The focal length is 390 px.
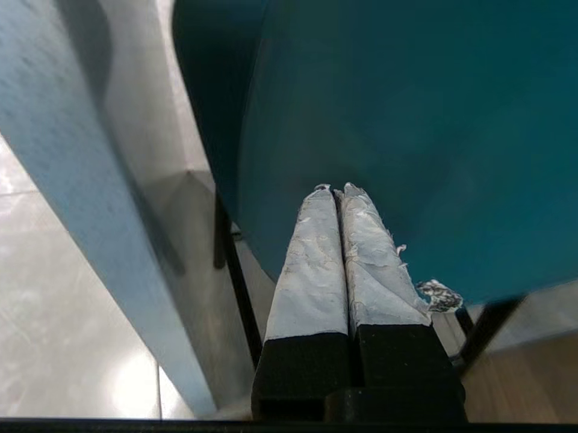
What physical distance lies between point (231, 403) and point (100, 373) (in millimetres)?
252

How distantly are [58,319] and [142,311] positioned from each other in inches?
22.79

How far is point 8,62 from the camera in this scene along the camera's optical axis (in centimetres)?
13.7

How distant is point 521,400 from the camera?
773 mm

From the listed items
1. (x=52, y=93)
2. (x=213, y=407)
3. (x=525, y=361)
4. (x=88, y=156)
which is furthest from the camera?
(x=525, y=361)

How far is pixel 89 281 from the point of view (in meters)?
0.841

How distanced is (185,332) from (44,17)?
1.061ft

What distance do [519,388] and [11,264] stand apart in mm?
1109

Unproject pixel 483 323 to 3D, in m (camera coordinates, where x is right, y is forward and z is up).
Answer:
(0.293, 0.570, -0.161)

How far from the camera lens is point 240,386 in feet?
2.446

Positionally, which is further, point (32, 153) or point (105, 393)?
point (105, 393)

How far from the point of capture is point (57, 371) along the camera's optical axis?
0.729 meters

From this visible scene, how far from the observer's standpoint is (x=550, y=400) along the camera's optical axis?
778 millimetres

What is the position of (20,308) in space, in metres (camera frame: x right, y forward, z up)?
(-0.540, 0.791, -0.186)

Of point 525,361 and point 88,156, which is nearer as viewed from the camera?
point 88,156

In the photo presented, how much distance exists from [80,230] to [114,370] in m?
0.621

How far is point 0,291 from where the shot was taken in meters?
0.809

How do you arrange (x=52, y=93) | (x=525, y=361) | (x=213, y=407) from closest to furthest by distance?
(x=52, y=93) < (x=213, y=407) < (x=525, y=361)

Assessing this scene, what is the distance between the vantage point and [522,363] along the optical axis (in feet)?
2.687

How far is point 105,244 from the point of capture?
245 mm

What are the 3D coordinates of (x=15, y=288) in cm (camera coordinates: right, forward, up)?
(-56.5, 81.5, -14.9)

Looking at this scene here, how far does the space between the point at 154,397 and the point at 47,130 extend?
68.2 centimetres

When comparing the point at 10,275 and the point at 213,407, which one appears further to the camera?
the point at 10,275
